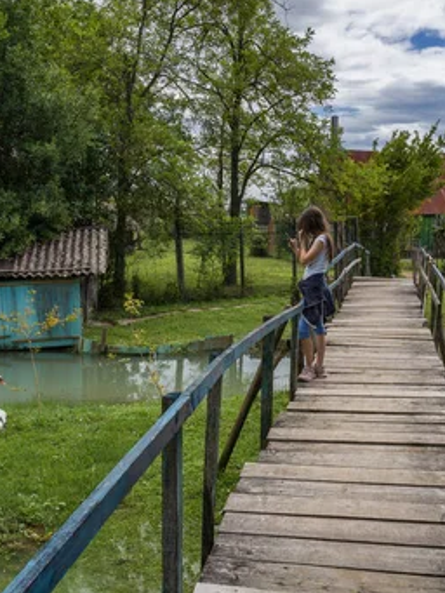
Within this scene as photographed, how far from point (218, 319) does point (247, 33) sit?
1143 cm

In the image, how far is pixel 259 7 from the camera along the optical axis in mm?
23690

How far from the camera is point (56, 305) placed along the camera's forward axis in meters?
16.0

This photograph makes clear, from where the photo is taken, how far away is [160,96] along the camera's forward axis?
74.3 feet

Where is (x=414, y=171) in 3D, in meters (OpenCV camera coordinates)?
(6.49, -4.24, 23.43)

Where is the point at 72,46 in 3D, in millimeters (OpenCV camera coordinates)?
(-4330, -7215, 19747)

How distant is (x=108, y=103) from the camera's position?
20528 millimetres

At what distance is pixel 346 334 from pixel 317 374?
2.77 metres

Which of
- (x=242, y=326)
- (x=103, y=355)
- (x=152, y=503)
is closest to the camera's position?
(x=152, y=503)

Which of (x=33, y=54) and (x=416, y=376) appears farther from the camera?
(x=33, y=54)

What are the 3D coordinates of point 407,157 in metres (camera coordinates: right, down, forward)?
(6.44, -4.85, 24.11)

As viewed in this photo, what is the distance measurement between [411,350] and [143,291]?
14.8 meters

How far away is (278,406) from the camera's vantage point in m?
9.70

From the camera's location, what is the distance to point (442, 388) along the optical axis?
6.48m

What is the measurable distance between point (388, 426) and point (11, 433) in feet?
17.0

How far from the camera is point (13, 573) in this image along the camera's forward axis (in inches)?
212

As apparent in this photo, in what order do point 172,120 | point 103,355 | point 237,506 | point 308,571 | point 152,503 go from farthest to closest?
point 172,120 → point 103,355 → point 152,503 → point 237,506 → point 308,571

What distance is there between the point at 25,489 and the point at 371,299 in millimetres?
8481

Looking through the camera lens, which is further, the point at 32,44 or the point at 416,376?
the point at 32,44

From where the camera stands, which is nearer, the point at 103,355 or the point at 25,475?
the point at 25,475

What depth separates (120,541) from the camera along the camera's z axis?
581 centimetres

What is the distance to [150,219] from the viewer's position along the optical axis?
69.3 feet

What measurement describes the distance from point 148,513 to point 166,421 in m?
4.14
